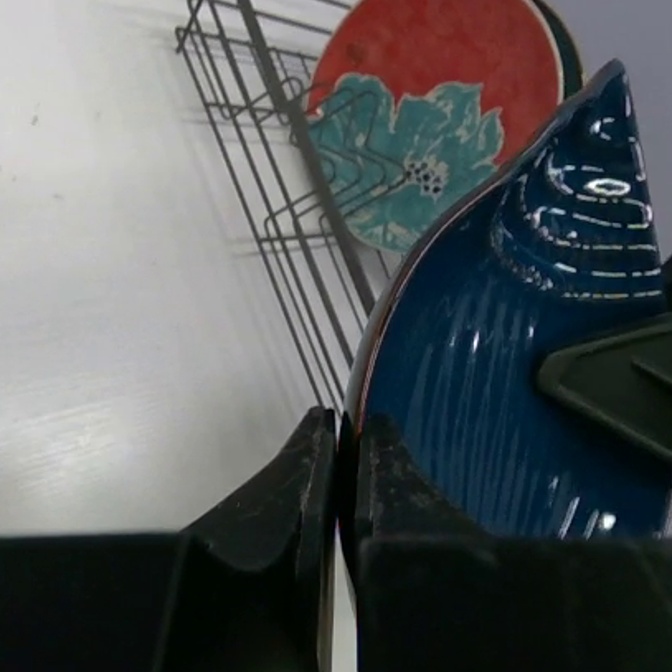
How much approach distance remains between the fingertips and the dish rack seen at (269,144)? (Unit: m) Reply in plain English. Roughly 0.38 meters ahead of the tips.
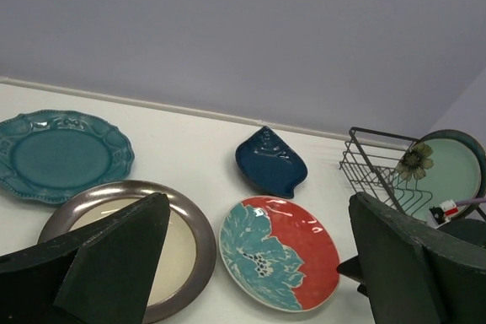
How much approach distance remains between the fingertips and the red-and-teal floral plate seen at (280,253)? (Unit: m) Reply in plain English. Roughly 0.15 meters ahead of the tips.
